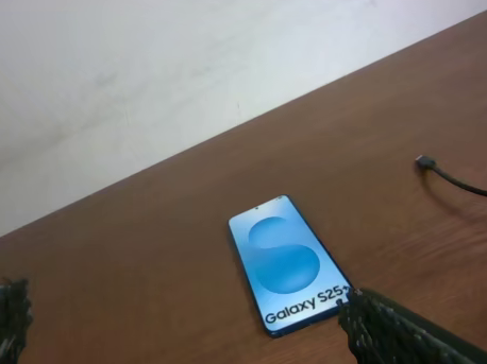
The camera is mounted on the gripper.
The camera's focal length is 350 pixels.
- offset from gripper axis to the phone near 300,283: Right 3.6 inches, then down 5.3 inches
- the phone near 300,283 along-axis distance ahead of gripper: 6.1 inches
